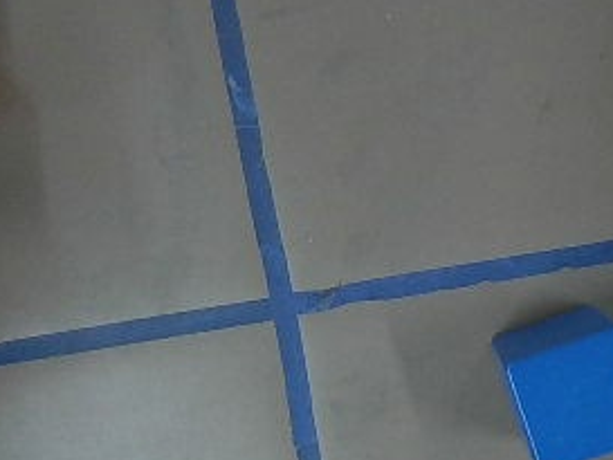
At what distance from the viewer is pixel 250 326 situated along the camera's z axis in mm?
449

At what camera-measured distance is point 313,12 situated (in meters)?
0.435

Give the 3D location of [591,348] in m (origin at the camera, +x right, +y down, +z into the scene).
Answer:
(0.110, 0.046, 0.393)

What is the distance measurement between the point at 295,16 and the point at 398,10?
0.138 feet

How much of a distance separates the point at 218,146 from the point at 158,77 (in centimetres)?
3.6

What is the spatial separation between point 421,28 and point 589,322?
13.9 centimetres

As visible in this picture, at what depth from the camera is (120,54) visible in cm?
44.1

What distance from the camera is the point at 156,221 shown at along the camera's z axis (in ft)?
1.467

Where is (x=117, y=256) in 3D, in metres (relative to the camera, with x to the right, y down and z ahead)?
(-0.077, 0.012, 0.449)

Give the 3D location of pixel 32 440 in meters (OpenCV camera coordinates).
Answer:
(-0.115, 0.090, 0.459)

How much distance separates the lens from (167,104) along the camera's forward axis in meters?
0.442

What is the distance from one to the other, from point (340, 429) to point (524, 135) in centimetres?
14.9

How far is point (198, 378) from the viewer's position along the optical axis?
0.453 m

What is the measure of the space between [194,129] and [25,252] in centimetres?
8.6

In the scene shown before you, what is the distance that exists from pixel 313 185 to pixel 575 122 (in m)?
0.114

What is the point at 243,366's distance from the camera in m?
0.451

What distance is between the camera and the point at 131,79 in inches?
17.40

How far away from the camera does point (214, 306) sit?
1.475ft
